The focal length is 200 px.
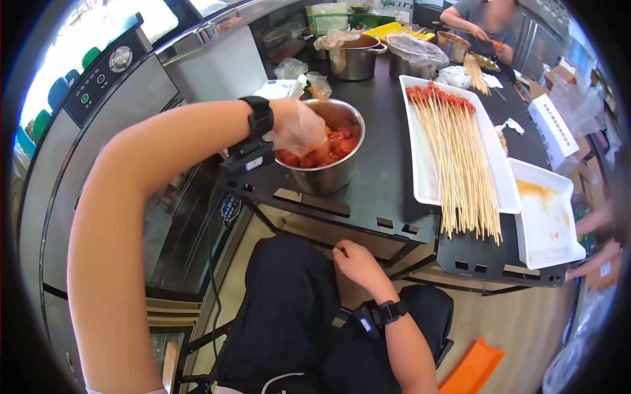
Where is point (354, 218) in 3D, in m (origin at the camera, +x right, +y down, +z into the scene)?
(0.061, 0.037, 0.349)

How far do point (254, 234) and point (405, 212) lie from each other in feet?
2.090

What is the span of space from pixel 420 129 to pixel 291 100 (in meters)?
0.322

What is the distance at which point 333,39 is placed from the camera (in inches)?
16.67

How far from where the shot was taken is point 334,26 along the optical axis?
508mm

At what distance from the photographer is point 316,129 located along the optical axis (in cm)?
26.7

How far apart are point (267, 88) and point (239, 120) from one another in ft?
1.201

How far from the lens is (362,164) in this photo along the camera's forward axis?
0.403m

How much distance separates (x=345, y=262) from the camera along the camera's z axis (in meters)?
0.337

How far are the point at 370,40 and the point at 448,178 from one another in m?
0.482

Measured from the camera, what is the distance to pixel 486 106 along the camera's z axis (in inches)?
17.75

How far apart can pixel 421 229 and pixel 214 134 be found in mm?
343

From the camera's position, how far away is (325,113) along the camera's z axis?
35.7cm

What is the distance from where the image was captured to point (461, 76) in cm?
43.4

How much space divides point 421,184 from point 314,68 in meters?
0.609

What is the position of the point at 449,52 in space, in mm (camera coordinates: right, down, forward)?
(536, -602, 545)

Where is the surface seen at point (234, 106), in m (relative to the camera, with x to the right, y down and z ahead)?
(-0.086, -0.093, 0.178)

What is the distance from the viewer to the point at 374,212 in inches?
13.72
